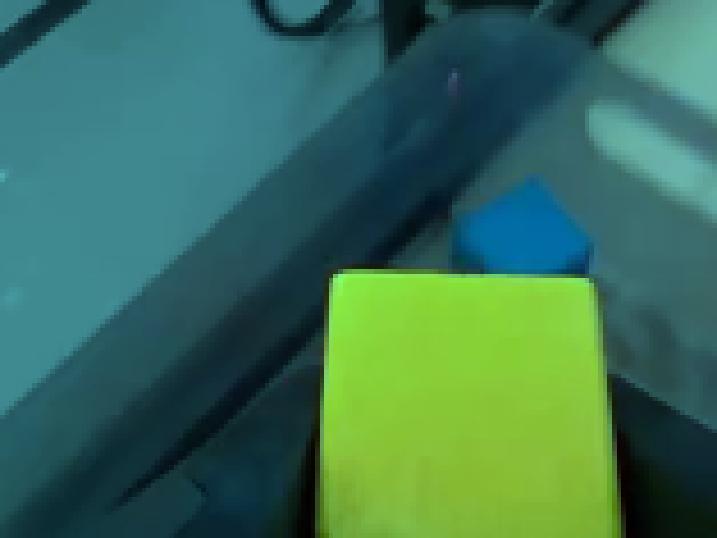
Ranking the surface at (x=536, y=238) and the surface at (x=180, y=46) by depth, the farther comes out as the surface at (x=180, y=46).
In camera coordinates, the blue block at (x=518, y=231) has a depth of 0.238 metres.
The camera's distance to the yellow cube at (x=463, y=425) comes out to 0.083 metres.
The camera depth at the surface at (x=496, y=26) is 0.214 metres.
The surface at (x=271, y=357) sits 0.247 metres from the camera.
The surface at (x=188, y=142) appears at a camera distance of 1.351 metres.
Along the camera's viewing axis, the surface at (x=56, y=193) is 1.334 metres out.
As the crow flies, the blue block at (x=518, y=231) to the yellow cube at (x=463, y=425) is 0.161 metres.
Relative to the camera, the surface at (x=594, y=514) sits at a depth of 0.079 metres.
